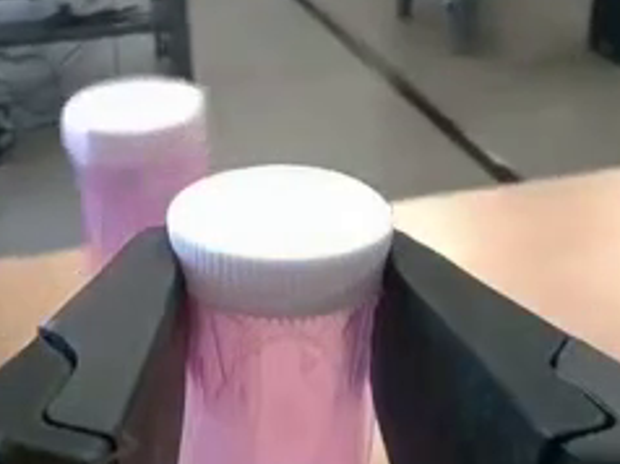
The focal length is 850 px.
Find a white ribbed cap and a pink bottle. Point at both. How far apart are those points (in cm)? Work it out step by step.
White ribbed cap: at (277, 230), depth ≈ 9.7 cm
Pink bottle: at (134, 121), depth ≈ 14.6 cm
Difference across the image ≈ 2.4 cm
Depth difference = 14.6 - 9.7 = 4.9 cm
Distance = √(difference across the image² + depth difference²) = √(2.4² + 4.9²) = 5.5 cm
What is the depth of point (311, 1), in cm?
383.4
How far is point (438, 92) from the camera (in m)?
2.79
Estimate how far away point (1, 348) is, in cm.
19.5
